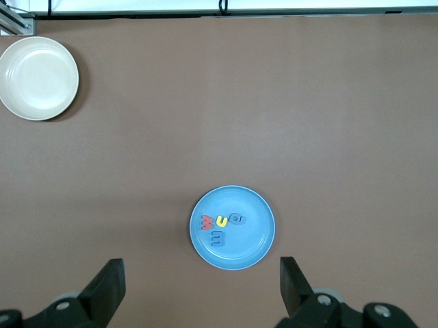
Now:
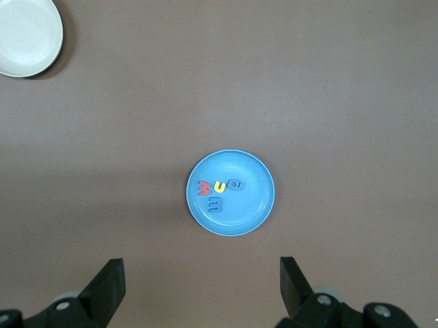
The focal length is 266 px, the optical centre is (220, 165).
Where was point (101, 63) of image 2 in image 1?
[112, 107]
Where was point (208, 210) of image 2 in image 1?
[210, 244]
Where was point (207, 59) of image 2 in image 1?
[209, 102]
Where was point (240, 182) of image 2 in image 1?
[241, 216]
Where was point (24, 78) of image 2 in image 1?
[42, 121]
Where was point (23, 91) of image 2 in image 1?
[39, 133]
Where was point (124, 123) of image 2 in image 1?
[132, 161]
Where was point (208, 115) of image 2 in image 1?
[210, 152]
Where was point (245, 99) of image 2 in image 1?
[244, 137]
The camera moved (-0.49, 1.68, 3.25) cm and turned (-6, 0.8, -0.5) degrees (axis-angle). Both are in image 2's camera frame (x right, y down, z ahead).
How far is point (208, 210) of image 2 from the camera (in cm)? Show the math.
Same point in image 1: (210, 244)
Lens distortion: small
With the camera's turn undone = (210, 244) rotated by (6, -0.8, 0.5) degrees = (206, 214)
Disparity in y = 214 − 210 = 4 px, too small to triangulate
Depth by eye ≈ 61.6 cm
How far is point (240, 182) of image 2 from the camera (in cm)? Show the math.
Same point in image 1: (241, 216)
Lens distortion: small
With the camera's turn undone = (241, 216) rotated by (6, -0.8, 0.5) degrees = (237, 188)
Disparity in y = 188 − 182 = 6 px, too small to triangulate
Depth by eye ≈ 60.8 cm
